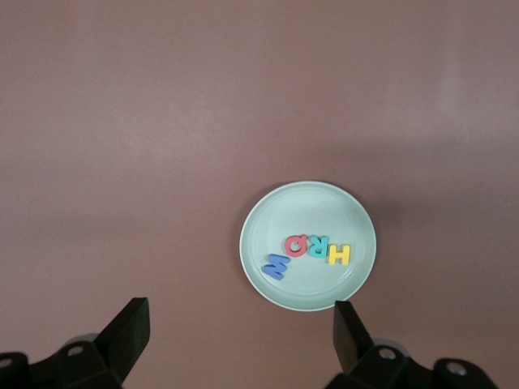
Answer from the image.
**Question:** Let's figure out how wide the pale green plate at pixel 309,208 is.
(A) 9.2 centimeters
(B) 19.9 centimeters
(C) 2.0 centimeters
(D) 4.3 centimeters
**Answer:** (B) 19.9 centimeters

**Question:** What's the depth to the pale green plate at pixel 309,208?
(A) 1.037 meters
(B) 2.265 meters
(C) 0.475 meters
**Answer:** (C) 0.475 meters

